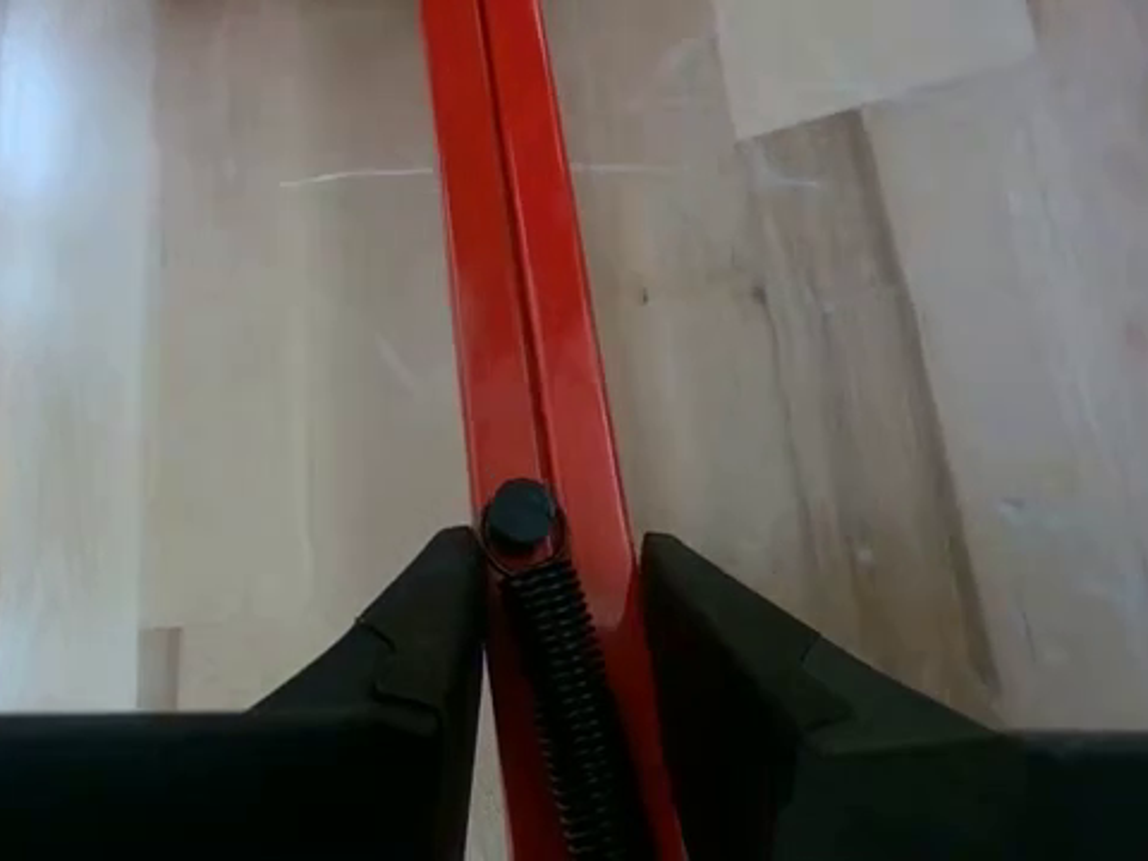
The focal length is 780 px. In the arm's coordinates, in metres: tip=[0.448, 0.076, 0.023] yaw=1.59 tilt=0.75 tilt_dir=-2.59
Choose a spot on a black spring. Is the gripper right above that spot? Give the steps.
Black spring: pixel (563, 697)
Going straight down, the gripper lands at: (568, 573)
Error right in the image ≈ 0.006 m
Error up in the image ≈ -0.015 m
Image right, in the arm's axes = (cos(yaw), sin(yaw)) = (cos(1.59), sin(1.59)) = (-0.019, 1.000)
Image up, in the arm's axes = (-sin(yaw), cos(yaw)) = (-1.000, -0.019)
Move = error right × image right + error up × image up = 0.006 × (-0.019, 1.000) + (-0.015) × (-1.000, -0.019) = (0.015, 0.006) m
New position = tip + move = (0.448, 0.076) + (0.015, 0.006) = (0.463, 0.082) m
Length of the move = √(0.015² + 0.006²) = 0.016 m
Lined up (within 0.02 m)? 0.016 < 0.02, so yes
